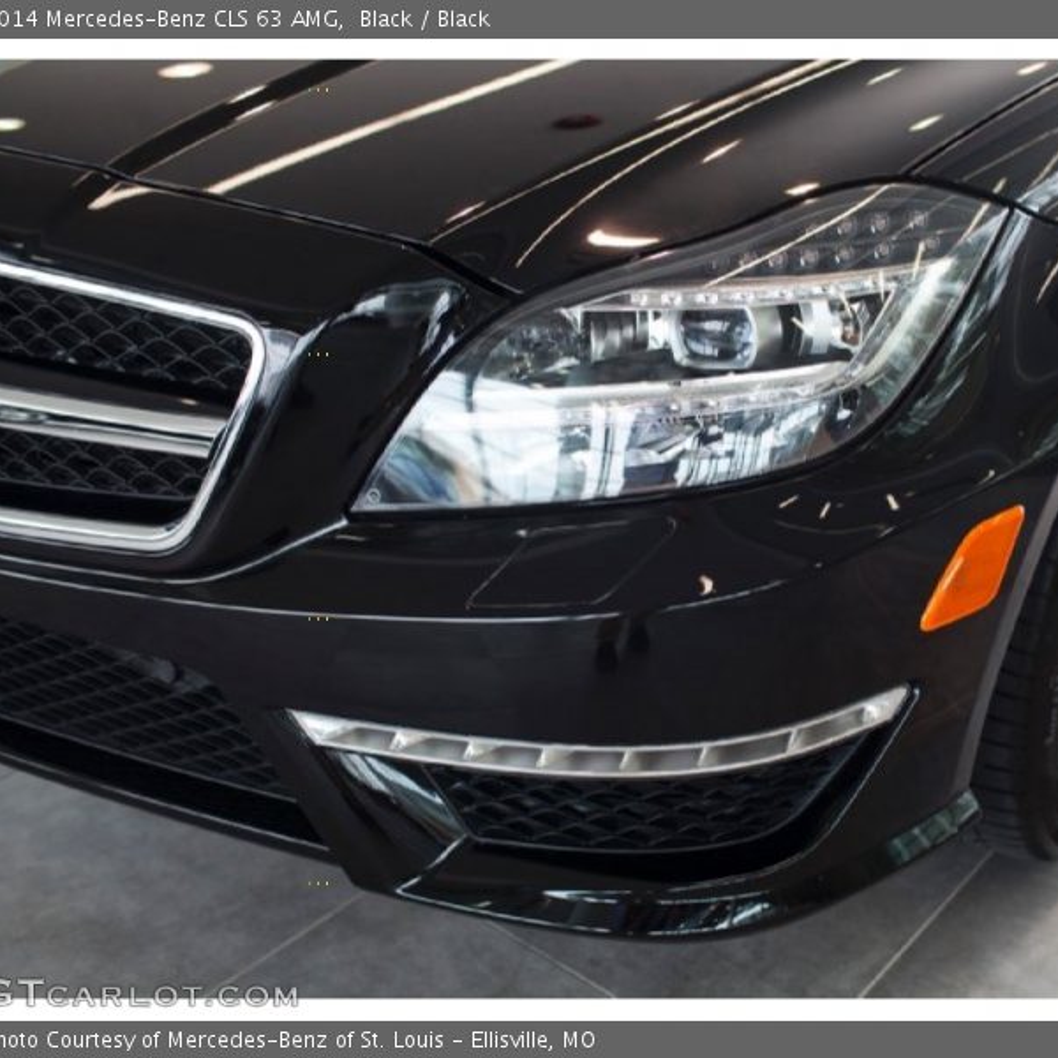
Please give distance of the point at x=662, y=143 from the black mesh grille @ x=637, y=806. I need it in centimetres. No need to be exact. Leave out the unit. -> 57
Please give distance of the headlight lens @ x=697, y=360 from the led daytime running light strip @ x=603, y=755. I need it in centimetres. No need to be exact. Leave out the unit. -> 34
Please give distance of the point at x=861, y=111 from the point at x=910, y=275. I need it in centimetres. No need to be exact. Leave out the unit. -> 20
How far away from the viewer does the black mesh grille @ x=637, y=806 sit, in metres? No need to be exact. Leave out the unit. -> 1.90
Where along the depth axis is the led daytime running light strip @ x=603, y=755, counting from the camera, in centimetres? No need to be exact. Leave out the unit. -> 184
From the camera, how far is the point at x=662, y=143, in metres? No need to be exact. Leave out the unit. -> 1.89
